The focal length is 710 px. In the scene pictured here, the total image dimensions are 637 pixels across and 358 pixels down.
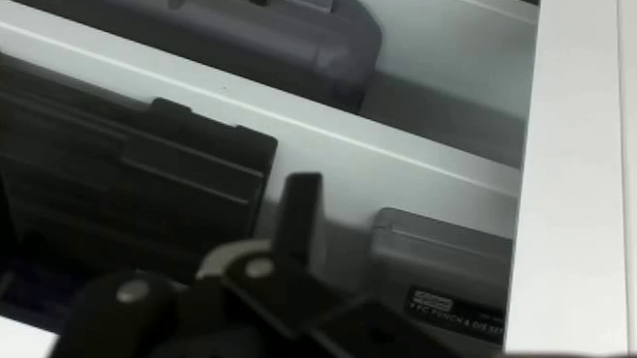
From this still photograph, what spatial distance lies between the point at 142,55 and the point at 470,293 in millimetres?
286

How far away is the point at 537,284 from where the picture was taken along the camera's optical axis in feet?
1.207

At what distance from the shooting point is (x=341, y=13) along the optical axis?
2.038 ft

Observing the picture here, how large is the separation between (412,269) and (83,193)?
234mm

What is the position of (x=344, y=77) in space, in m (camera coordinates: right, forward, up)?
(0.022, 0.606, 0.087)

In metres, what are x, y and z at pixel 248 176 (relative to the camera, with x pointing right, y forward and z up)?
(-0.046, 0.476, 0.002)

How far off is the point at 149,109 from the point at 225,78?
0.054 m

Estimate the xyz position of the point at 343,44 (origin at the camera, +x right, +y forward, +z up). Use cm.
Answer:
(2.1, 60.2, 11.6)

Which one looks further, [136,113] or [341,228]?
[341,228]

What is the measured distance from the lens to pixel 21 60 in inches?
19.76

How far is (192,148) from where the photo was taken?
0.479 m

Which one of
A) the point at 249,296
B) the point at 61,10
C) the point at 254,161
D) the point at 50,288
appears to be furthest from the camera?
the point at 61,10

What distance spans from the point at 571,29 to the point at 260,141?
0.246 m

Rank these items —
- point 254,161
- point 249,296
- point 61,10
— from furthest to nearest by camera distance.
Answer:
point 61,10
point 254,161
point 249,296

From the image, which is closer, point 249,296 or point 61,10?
point 249,296

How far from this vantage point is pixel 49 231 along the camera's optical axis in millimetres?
549

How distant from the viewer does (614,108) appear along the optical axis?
467mm

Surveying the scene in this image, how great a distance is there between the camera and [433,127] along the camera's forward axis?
74.5 cm

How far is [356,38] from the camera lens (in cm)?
61.4

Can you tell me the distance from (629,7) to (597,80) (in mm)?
112

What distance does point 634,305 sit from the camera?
1.224ft

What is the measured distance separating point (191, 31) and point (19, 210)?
191 mm

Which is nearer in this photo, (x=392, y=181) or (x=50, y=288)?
(x=392, y=181)
